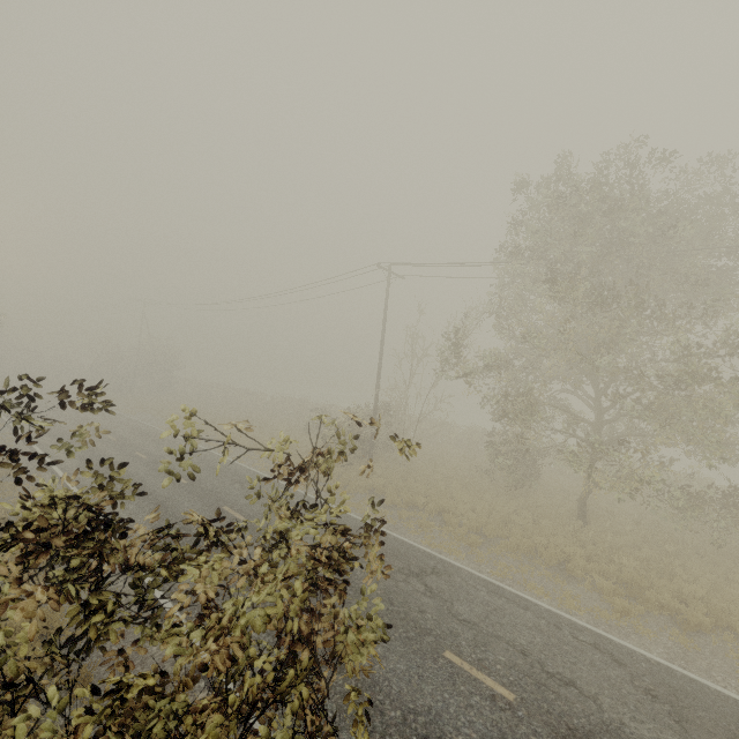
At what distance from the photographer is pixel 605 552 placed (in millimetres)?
12688

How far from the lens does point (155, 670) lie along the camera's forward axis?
3.64 metres

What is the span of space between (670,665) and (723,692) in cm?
86

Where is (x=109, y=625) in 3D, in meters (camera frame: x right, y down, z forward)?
(-2.40, 2.36, 3.40)

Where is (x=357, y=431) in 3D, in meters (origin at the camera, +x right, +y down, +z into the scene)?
(-0.74, 3.78, 22.61)

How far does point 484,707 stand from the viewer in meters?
6.82

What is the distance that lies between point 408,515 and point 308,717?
41.1 ft

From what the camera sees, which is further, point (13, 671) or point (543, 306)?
point (543, 306)

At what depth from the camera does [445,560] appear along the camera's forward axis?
12008 mm

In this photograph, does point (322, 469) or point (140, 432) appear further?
point (140, 432)

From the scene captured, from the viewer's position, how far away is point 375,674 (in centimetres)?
738

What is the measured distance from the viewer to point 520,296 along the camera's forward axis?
14.4m

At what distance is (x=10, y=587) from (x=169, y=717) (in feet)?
6.78

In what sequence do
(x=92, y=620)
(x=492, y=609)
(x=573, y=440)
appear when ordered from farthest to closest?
(x=573, y=440) > (x=492, y=609) > (x=92, y=620)

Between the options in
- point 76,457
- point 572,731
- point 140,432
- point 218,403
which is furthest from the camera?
point 218,403

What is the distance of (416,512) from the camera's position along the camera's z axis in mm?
15961

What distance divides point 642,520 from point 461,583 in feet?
36.2

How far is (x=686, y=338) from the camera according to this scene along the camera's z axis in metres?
10.4

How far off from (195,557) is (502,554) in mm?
11783
